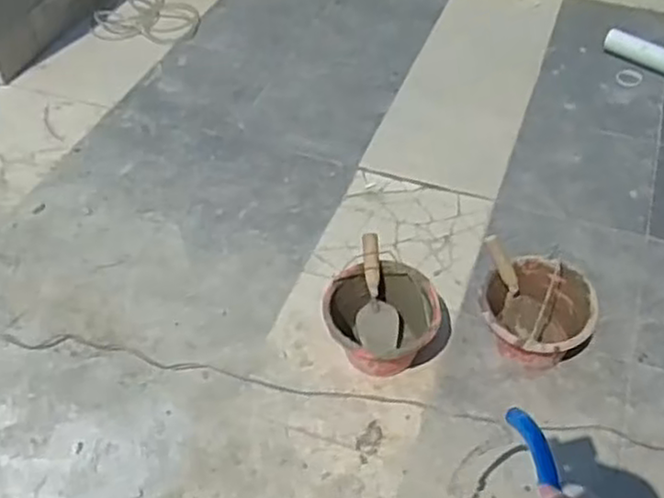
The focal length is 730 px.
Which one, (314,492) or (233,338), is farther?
(233,338)

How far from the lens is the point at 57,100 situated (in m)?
2.251

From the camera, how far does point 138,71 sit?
2.339 meters

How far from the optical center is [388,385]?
161.4 cm

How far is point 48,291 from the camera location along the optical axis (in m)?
1.782

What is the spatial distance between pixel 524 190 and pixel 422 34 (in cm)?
79.3

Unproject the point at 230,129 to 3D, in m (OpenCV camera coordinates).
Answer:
(-0.293, -0.349, 2.131)

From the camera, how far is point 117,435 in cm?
153.8

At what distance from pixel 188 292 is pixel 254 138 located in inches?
22.68

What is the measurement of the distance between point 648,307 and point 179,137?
1342mm

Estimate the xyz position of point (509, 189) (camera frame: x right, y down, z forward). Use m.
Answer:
(0.472, -0.158, 1.912)

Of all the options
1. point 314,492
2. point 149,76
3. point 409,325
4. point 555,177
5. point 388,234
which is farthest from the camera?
point 149,76

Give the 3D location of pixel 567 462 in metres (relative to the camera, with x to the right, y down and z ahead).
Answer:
(0.468, 0.425, 1.444)

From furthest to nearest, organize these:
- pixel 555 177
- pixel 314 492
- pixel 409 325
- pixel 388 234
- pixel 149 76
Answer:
pixel 149 76 → pixel 555 177 → pixel 388 234 → pixel 409 325 → pixel 314 492

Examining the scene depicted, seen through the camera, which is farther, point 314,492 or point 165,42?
point 165,42

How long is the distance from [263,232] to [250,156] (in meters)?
0.265

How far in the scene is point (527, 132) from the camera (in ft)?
7.171

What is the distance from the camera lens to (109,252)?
1.842 meters

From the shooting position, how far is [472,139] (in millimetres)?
2101

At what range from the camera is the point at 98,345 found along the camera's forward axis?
1.670 metres

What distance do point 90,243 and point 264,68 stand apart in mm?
823

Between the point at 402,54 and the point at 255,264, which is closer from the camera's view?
the point at 255,264

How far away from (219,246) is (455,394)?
0.716 metres
